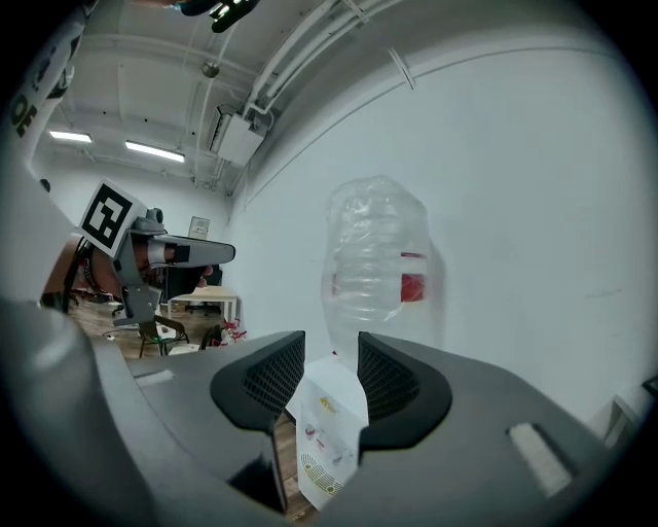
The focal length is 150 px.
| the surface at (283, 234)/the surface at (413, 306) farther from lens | surface at (283, 234) |
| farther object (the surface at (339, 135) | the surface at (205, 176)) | surface at (205, 176) |
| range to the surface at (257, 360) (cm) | 6.5 |
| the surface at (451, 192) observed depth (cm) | 39.5 |
